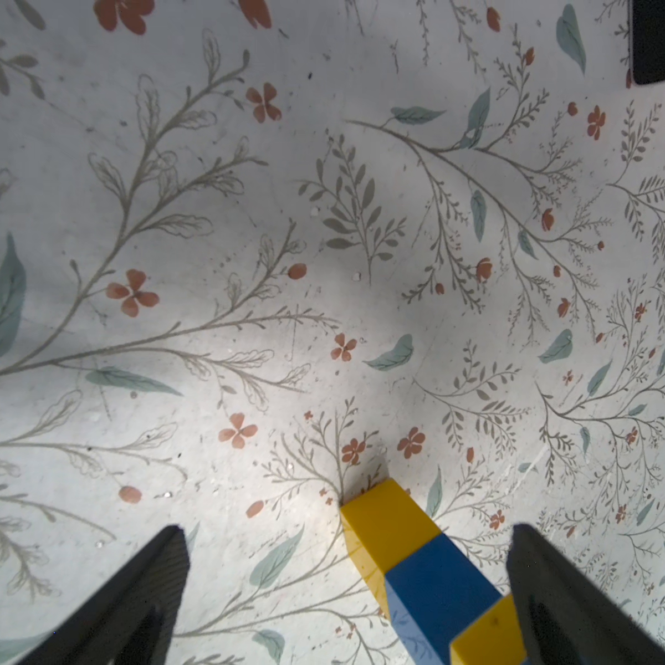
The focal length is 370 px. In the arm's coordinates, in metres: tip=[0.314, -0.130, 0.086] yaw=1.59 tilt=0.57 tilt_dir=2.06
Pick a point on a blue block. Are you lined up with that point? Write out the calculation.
Blue block: pixel (439, 592)
Where the gripper would land: (260, 428)
Gap right in the image ≈ 0.048 m
Gap up in the image ≈ -0.049 m
Image right, in the arm's axes = (cos(yaw), sin(yaw)) = (cos(1.59), sin(1.59)) = (-0.019, 1.000)
Image up, in the arm's axes = (-sin(yaw), cos(yaw)) = (-1.000, -0.019)
Move = gap right × image right + gap up × image up = 0.048 × (-0.019, 1.000) + (-0.049) × (-1.000, -0.019) = (0.048, 0.049) m
Target = tip + move = (0.314, -0.130) + (0.048, 0.049) = (0.362, -0.081) m
Length of the move = √(0.048² + 0.049²) = 0.069 m
Lined up (within 0.02 m)? 0.069 ≥ 0.02, so no
